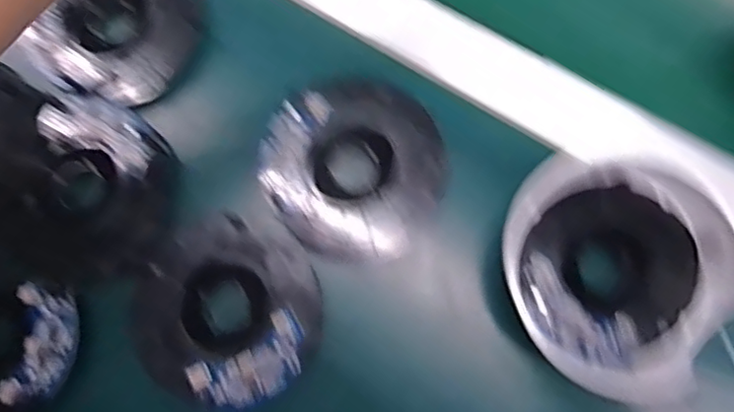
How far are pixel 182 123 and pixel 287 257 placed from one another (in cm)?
12.3

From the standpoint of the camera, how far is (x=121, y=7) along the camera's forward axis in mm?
359

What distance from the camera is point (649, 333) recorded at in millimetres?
338

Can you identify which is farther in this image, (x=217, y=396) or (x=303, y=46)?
(x=303, y=46)

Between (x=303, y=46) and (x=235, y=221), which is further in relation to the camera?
(x=303, y=46)

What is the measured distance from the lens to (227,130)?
1.359ft

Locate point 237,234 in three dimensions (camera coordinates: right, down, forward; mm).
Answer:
(-73, 16, 342)

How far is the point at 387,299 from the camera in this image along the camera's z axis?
369mm

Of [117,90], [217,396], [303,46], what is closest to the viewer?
[217,396]

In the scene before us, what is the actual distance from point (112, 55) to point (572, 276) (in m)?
0.294

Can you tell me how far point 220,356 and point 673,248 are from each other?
0.251 meters

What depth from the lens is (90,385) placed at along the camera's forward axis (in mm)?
336

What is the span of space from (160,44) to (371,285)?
0.192 m

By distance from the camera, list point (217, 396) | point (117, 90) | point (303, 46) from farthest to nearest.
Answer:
point (303, 46) → point (117, 90) → point (217, 396)

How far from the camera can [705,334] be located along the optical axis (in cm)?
33.0

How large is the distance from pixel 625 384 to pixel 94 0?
1.205 feet

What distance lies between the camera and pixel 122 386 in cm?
34.1

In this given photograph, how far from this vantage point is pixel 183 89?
1.261 ft

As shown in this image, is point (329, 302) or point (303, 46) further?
point (303, 46)

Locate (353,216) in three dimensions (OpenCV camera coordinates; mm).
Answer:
(-8, 6, 343)

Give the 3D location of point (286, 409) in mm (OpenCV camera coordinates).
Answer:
(-48, 120, 365)

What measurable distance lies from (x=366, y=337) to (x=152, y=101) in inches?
7.50

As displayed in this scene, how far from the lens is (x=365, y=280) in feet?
1.207
